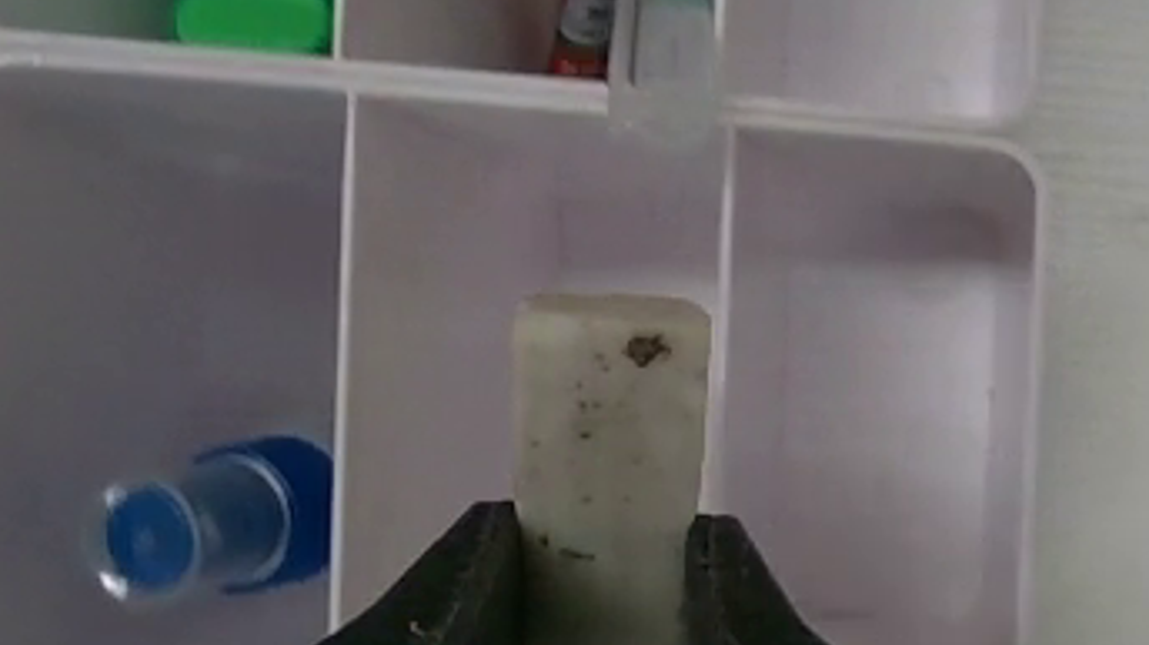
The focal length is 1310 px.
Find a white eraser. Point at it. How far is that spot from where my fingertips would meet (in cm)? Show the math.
Where the fingertips would meet: at (600, 537), depth ~ 14.9 cm
White eraser: at (609, 469), depth ~ 13.4 cm
Forward = object depth - fingertip depth = 13.4 - 14.9 = -1.5 cm
Right of the fingertips ~ 0.1 cm
Down from the fingertips ~ -0.9 cm
Straight-line distance = sqrt(forward**2 + right**2 + down**2) = sqrt((-1.5)**2 + 0.1**2 + (-0.9)**2) = 1.8 cm
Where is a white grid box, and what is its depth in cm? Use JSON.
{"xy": [1033, 399], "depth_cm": 26.7}
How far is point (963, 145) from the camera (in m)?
0.201
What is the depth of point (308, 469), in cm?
20.3
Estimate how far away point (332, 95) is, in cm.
18.5
